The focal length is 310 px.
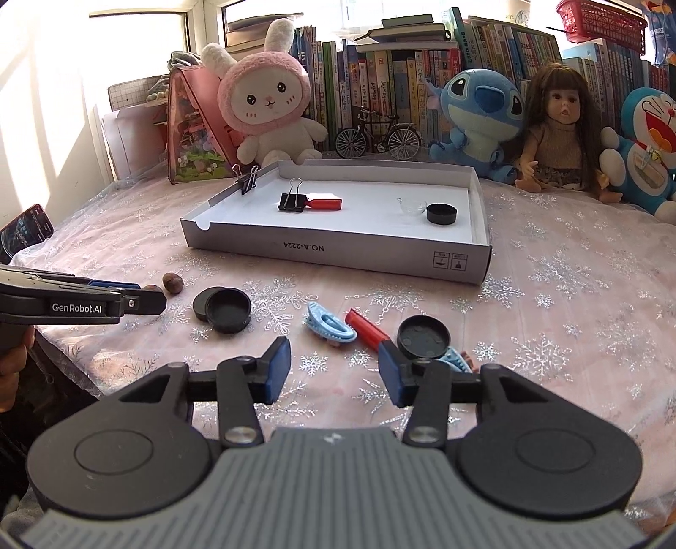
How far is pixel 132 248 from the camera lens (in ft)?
1.11

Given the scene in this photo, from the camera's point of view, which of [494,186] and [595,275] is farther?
[494,186]

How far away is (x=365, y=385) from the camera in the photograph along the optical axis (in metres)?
0.17

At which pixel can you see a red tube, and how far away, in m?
[366, 329], 0.189 m

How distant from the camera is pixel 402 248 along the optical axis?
23.5cm

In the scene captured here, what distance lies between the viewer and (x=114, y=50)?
1.667 ft

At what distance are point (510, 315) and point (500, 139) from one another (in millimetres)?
363

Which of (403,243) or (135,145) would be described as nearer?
(403,243)

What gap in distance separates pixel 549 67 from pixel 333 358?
0.53 metres

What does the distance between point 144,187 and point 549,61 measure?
3.008 feet

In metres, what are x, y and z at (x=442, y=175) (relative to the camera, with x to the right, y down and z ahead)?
(0.149, -0.128, 0.404)

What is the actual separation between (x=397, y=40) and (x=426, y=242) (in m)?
0.51

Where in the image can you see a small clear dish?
(408,207)

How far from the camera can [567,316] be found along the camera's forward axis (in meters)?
0.19

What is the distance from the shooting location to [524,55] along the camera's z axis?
44.1 cm

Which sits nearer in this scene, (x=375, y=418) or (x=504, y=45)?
(x=375, y=418)

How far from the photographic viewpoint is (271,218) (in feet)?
1.18

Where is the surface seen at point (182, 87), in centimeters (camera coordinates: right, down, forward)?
(-29.3, -35.0, 48.3)

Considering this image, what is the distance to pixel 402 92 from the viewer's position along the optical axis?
569 mm
